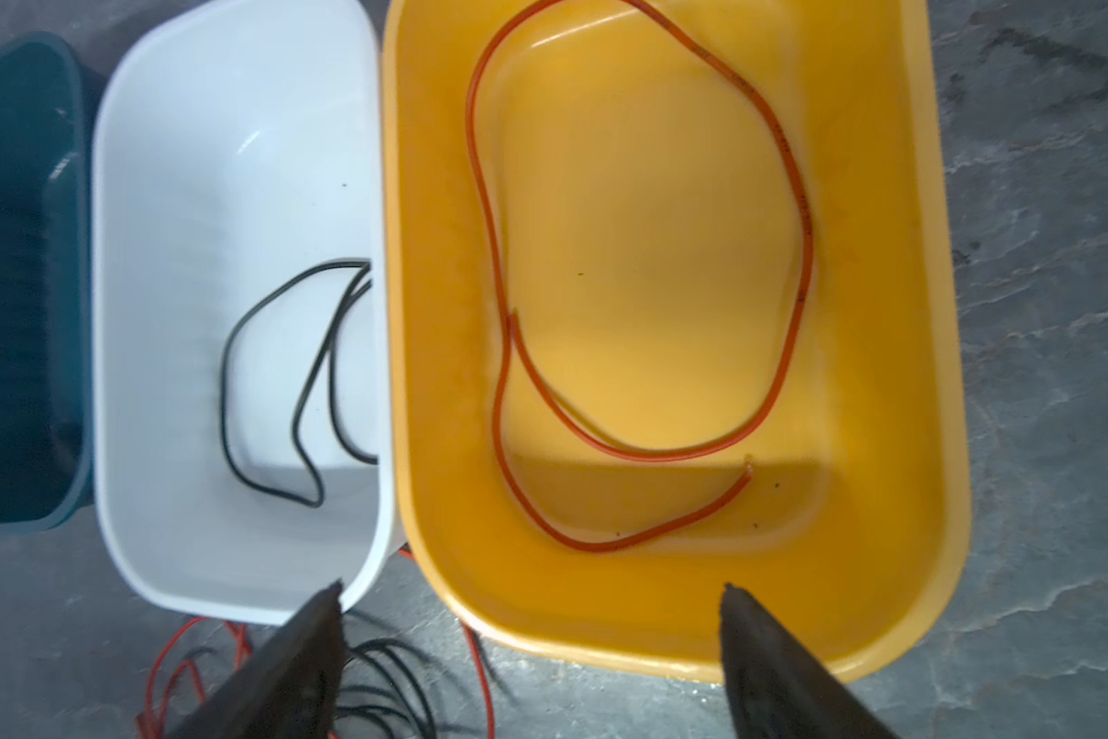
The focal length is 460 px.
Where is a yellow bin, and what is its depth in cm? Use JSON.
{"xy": [630, 158], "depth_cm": 20.2}
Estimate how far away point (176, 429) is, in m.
0.244
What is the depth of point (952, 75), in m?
0.171
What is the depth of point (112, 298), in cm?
22.3
